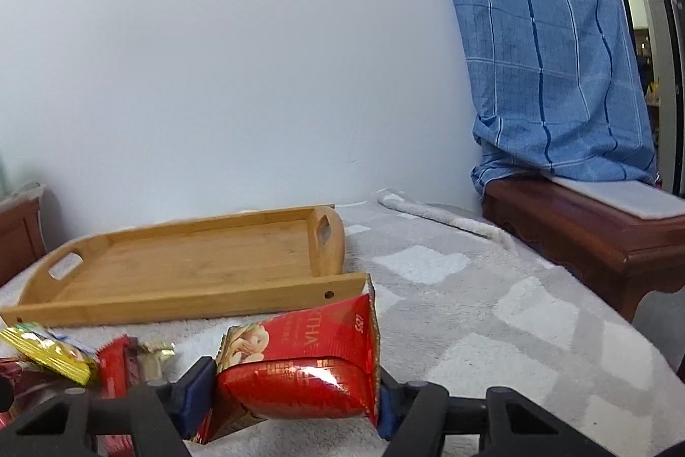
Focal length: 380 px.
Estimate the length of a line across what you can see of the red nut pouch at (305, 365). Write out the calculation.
Physical size: about 5.5 cm
Edge pixels: (218, 375), (377, 358)
Size in the image = sqrt((377 - 218)^2 + (375 - 358)^2) = 160 px
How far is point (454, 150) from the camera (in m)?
0.700
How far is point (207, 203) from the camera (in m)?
0.770
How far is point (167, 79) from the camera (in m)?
0.665
